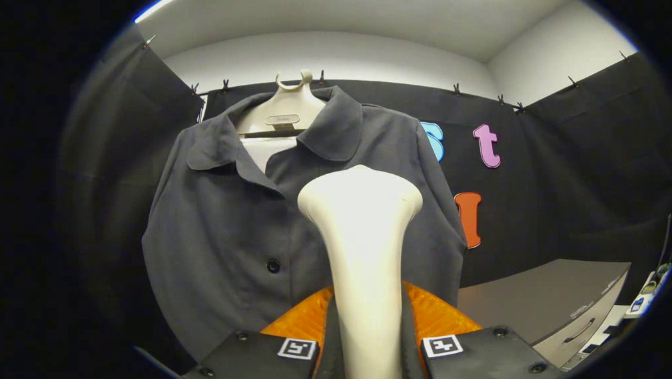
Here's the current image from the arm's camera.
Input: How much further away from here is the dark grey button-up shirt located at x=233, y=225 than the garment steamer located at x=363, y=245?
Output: approx. 12.0 centimeters
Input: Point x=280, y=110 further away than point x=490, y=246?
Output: nope
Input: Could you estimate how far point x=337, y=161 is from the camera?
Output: approx. 26.6 centimeters
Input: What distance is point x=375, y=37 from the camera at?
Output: approx. 202.0 centimeters
